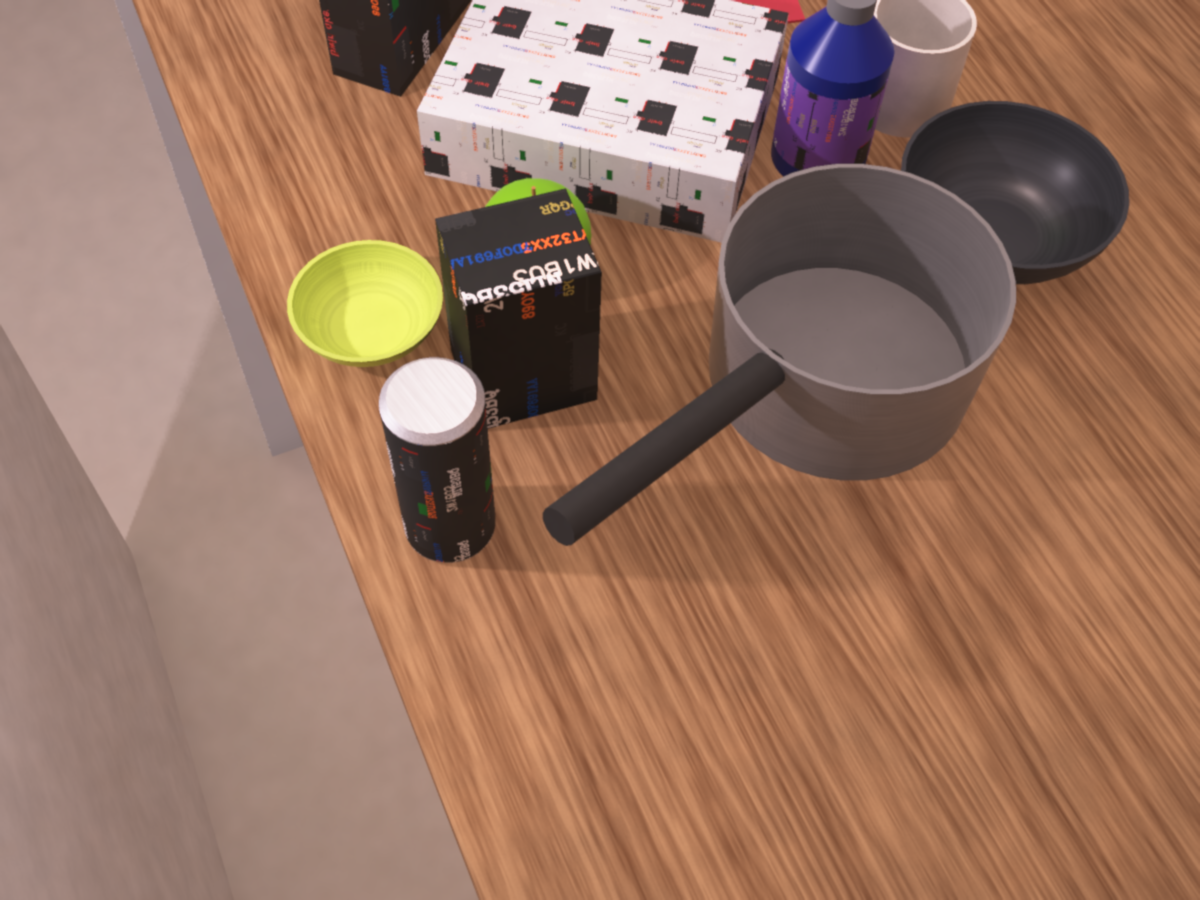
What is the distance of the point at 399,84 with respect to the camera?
96.9 cm

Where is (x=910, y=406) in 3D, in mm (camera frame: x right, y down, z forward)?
(171, -24, 747)

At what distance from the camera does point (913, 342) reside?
0.866 metres

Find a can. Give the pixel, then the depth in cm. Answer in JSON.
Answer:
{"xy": [440, 457], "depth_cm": 67.9}

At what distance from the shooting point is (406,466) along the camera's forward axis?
69.3 cm

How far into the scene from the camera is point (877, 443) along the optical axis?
778 millimetres

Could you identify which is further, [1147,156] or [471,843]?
[1147,156]

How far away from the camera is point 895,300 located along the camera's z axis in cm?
88.4

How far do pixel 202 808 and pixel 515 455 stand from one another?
3.107 ft

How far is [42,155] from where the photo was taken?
85.20 inches

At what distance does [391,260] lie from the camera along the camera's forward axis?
34.36 inches

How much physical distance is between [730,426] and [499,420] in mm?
141

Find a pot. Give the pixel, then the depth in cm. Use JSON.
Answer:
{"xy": [836, 315], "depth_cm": 87.6}

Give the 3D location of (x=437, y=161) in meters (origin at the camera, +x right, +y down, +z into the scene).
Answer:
(-0.111, -0.196, 0.923)

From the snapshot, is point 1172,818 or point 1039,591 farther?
point 1039,591

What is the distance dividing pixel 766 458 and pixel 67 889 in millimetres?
499

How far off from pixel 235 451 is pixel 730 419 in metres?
1.288

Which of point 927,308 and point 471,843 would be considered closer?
point 471,843

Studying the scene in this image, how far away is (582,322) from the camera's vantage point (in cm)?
76.9
